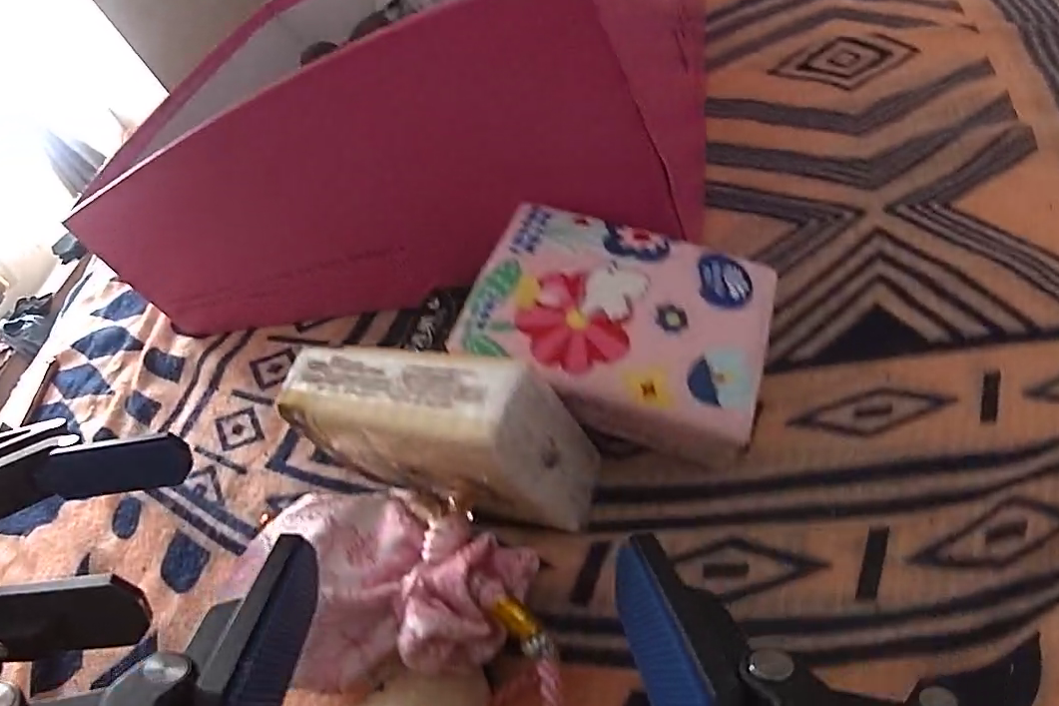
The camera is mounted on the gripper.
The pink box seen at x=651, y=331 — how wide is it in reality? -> Approximately 7.2cm.
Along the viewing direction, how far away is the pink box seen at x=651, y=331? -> Its depth is about 13.7cm.
